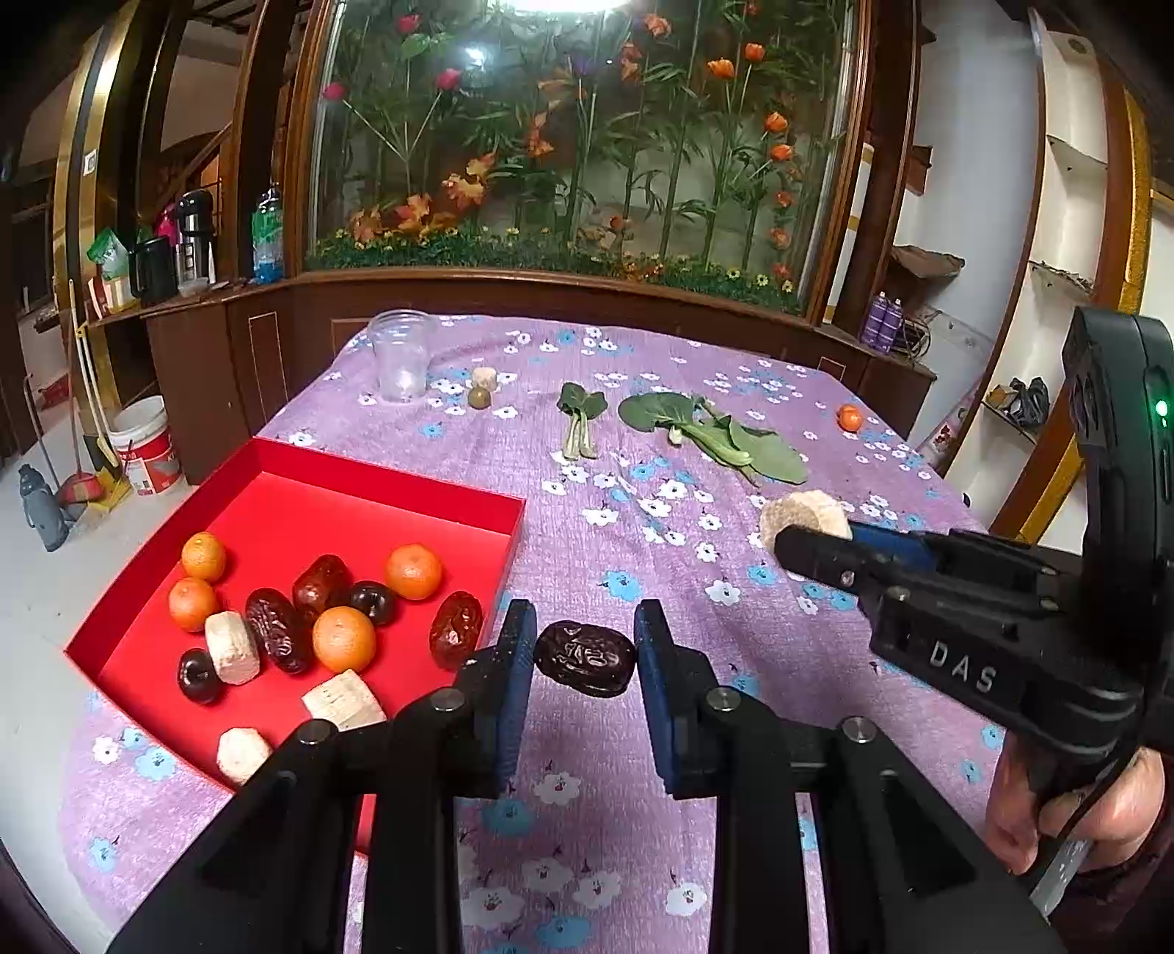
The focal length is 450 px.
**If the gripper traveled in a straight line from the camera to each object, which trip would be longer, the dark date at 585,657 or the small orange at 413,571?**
the small orange

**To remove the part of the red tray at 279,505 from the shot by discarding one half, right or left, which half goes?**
left

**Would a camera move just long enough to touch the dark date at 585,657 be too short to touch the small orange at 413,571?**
yes

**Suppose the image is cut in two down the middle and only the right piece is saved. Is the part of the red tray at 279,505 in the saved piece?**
no

